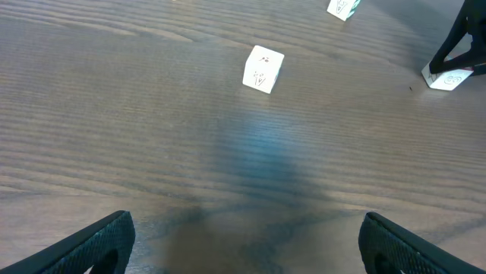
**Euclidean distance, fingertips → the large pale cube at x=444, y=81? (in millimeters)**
310 mm

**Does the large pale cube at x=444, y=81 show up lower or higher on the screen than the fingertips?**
higher

